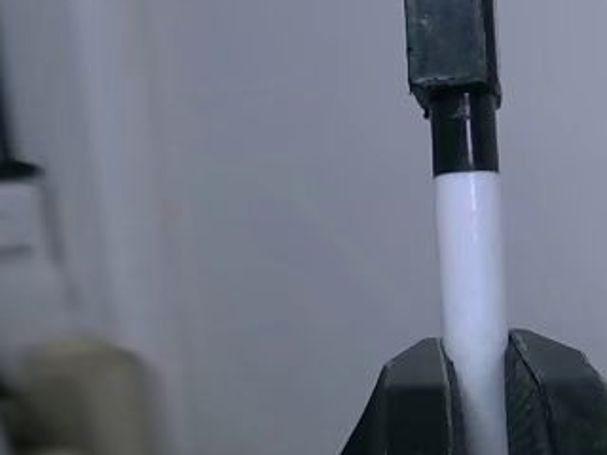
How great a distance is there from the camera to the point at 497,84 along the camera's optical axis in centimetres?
10.1

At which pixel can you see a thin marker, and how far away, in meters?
(471,328), 0.092 meters

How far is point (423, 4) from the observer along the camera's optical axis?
103 mm

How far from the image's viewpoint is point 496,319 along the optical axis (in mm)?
93

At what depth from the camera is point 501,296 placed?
0.10m

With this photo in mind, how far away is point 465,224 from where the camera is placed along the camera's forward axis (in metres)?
0.10

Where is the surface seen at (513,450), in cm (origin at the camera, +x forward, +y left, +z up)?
(8.0, -2.3, -2.5)

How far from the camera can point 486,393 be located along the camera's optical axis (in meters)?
0.09

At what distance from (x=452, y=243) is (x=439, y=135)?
0.01 meters

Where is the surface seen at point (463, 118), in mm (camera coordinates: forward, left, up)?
(99, -21, 14)

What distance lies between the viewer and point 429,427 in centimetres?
7.1

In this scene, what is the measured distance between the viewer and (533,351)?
0.08 m
